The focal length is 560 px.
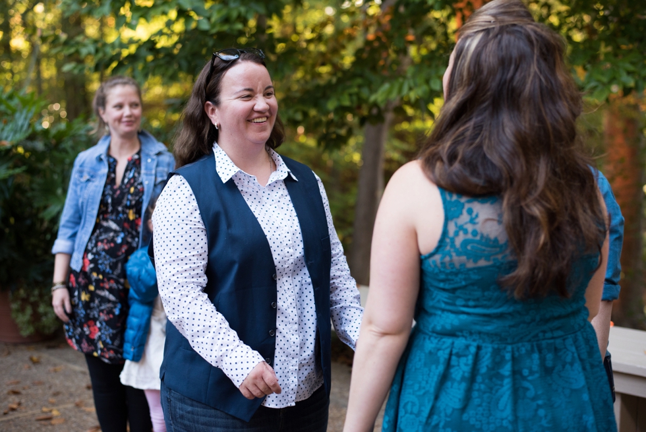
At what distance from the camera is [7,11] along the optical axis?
30.1ft

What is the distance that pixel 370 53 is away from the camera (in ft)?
16.9

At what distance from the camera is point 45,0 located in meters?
8.96

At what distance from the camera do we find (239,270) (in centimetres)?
188

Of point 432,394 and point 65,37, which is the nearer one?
point 432,394

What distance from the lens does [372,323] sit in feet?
4.83

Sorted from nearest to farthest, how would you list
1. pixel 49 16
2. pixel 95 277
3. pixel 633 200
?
1. pixel 95 277
2. pixel 633 200
3. pixel 49 16

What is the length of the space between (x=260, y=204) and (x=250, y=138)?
0.81 feet

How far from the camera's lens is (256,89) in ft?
6.79

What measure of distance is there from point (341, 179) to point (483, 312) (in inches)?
523

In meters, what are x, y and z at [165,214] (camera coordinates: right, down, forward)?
(-0.53, -0.01, 1.90)

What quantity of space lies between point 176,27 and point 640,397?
5.00 m

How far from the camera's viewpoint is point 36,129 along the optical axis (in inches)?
227

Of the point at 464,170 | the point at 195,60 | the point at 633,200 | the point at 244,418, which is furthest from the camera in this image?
the point at 633,200

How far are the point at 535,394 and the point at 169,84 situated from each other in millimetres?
4113

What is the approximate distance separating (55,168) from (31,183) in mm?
280

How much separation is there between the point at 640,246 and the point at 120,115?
692 cm

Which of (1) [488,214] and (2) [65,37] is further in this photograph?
(2) [65,37]

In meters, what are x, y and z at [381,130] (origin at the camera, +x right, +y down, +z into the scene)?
(0.86, -1.26, 8.27)

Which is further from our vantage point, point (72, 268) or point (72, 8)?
point (72, 8)

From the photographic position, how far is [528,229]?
131 cm

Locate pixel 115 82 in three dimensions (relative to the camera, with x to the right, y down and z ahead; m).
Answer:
(-1.24, -0.80, 3.38)

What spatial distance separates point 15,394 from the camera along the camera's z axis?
4723 mm
